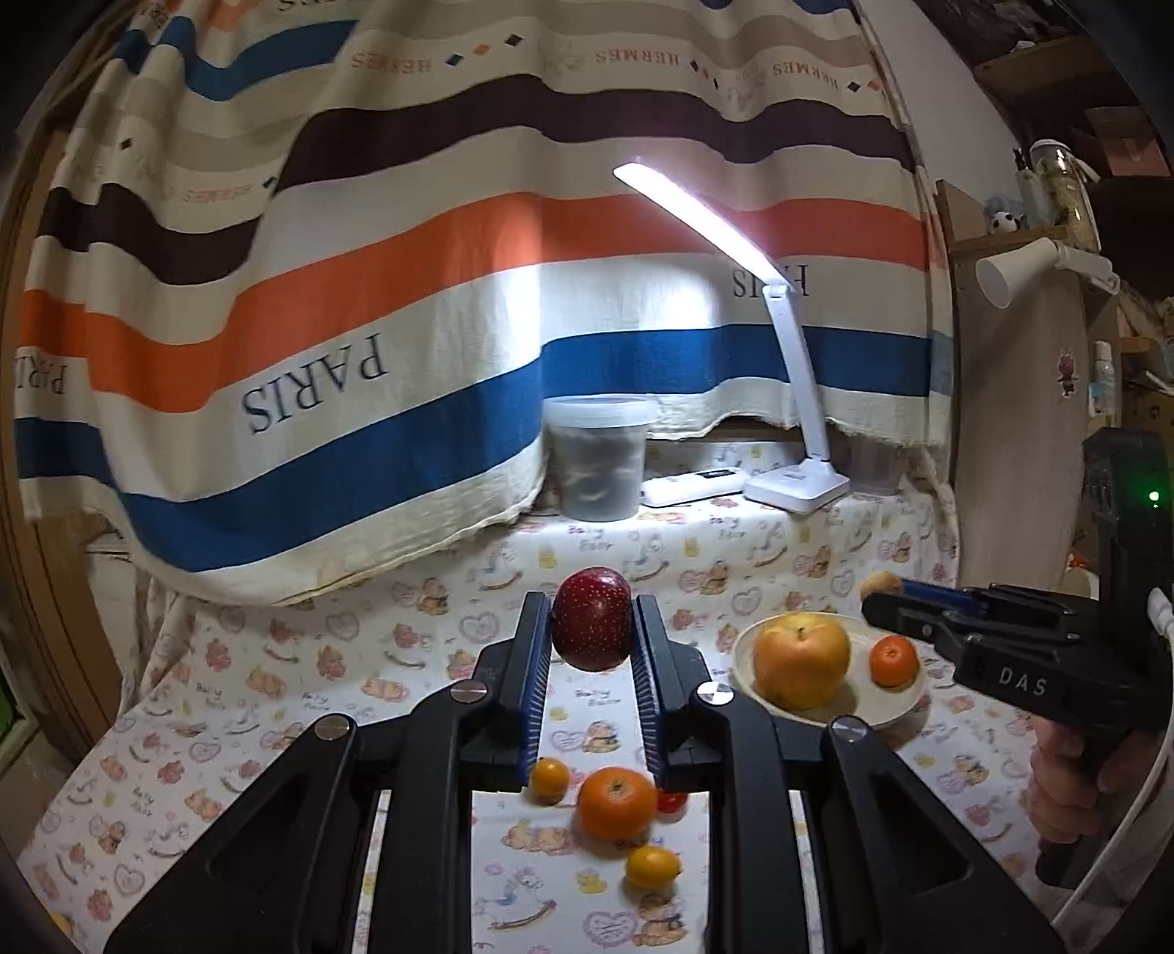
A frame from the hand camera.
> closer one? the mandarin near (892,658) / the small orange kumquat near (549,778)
The small orange kumquat is in front.
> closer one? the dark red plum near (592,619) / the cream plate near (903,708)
The dark red plum is in front.
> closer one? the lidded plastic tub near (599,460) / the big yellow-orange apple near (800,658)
The big yellow-orange apple is in front.
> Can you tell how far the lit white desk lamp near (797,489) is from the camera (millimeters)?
424 millimeters.
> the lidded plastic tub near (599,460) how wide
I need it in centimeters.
The lidded plastic tub near (599,460): about 8.5 centimeters.
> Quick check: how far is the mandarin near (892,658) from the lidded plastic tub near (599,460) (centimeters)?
About 33.1 centimeters apart.
